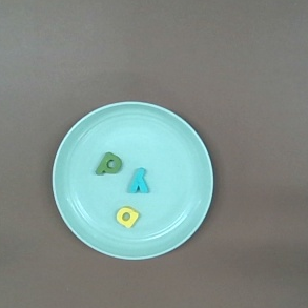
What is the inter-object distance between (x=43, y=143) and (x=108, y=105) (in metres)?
0.105

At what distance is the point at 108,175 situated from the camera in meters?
0.522

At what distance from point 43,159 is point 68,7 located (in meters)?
0.188

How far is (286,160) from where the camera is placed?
0.512 meters

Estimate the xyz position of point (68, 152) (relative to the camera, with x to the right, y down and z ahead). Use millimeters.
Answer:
(-105, -1, 510)

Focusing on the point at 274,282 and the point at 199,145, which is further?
the point at 274,282

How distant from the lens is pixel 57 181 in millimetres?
506

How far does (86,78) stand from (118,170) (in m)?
0.121

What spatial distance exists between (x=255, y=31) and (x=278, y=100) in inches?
3.46

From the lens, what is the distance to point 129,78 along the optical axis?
51.1 centimetres

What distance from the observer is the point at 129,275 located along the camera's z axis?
54.2 cm

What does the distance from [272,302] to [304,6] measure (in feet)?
1.246

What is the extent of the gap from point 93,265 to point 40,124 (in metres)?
0.198

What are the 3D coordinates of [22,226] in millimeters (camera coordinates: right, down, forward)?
(-175, 97, 543)

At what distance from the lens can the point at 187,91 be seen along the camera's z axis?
50.9cm

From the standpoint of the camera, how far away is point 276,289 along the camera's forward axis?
20.99 inches

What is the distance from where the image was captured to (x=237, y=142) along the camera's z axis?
51.3 cm

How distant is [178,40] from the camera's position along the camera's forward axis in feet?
1.648

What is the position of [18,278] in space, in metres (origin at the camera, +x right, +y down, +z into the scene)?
(-0.186, 0.172, 0.552)

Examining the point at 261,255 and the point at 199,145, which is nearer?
the point at 199,145
